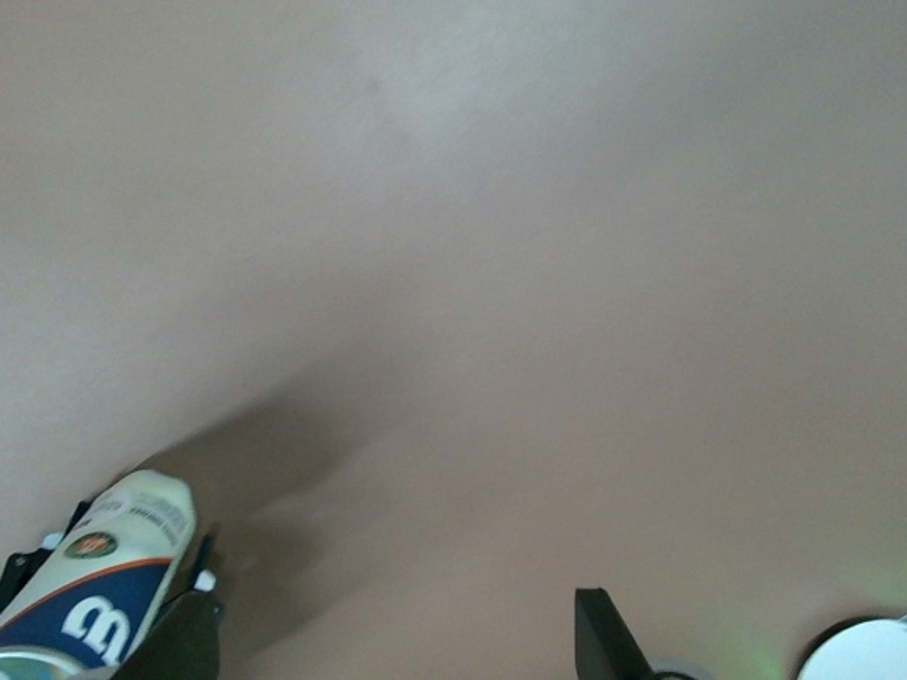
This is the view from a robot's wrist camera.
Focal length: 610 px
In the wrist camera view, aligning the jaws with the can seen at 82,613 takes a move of 6.5 in to the left and 2.8 in down.
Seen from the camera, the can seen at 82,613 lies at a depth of 11.8 in.
